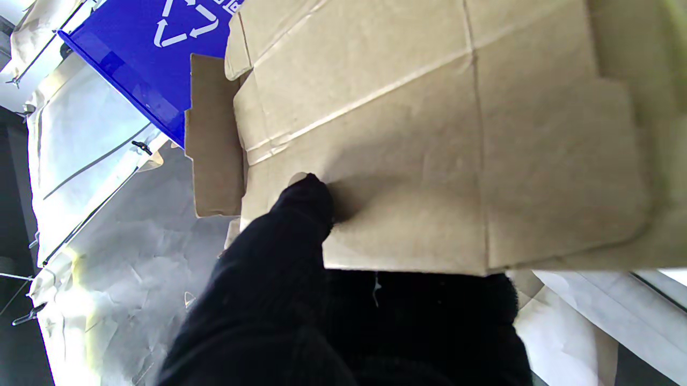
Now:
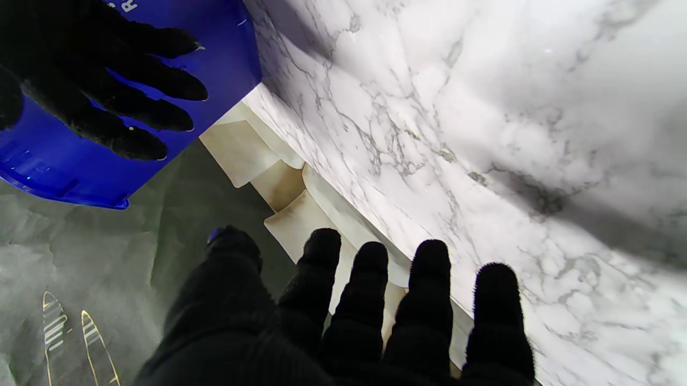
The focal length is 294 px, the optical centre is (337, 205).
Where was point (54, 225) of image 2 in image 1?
[184, 237]
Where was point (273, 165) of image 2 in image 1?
hidden
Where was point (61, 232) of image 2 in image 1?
[190, 242]
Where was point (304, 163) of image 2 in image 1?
hidden
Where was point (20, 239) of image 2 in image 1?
[161, 252]
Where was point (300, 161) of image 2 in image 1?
hidden
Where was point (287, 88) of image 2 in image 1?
hidden
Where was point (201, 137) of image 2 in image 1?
hidden
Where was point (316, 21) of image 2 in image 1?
out of view
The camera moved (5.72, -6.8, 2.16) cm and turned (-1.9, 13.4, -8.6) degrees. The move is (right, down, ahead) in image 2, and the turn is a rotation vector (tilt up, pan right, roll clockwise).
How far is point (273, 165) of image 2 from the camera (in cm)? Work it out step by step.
Same point in image 1: hidden, so can't triangulate
Depth by eye ~ 85.2 cm
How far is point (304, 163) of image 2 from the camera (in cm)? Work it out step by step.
Same point in image 1: hidden, so can't triangulate
Depth by eye ~ 81.7 cm
